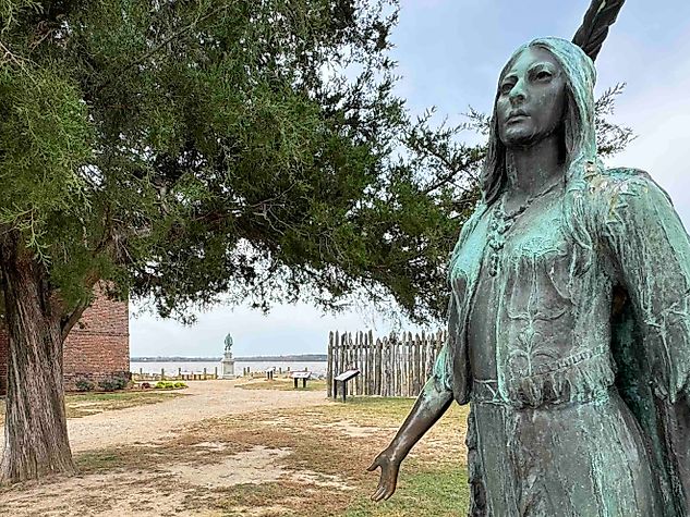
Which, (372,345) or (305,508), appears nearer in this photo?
(305,508)

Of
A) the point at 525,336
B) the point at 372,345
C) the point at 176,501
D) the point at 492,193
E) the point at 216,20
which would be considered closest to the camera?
the point at 525,336

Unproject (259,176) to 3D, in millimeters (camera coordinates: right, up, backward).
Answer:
(-925, 890, -7349)

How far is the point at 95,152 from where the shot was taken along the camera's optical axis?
5.68 metres

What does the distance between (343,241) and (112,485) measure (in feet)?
14.5

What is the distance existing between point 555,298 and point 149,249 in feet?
19.9

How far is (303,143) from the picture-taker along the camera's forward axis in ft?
22.2

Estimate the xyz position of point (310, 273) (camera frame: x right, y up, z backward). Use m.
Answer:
(-0.47, -0.20, -9.01)

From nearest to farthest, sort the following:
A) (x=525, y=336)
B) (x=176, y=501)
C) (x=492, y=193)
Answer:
1. (x=525, y=336)
2. (x=492, y=193)
3. (x=176, y=501)

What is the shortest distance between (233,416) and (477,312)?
1529cm

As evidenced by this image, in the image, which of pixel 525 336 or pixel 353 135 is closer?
pixel 525 336

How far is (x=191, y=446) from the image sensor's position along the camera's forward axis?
37.9ft

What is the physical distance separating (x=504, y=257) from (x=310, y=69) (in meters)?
7.09

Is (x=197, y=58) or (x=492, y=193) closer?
(x=492, y=193)

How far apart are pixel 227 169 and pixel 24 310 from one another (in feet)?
12.0

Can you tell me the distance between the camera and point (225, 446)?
1133 centimetres

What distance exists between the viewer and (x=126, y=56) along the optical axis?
5971 millimetres

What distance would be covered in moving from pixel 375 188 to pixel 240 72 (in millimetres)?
1983

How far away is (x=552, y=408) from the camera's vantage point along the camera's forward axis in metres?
1.38

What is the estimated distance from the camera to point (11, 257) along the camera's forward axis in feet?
29.0

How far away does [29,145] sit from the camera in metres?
4.34

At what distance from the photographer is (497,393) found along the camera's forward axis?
145 centimetres

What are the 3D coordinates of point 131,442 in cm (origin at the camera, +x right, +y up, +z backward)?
(-392, -338, -1238)
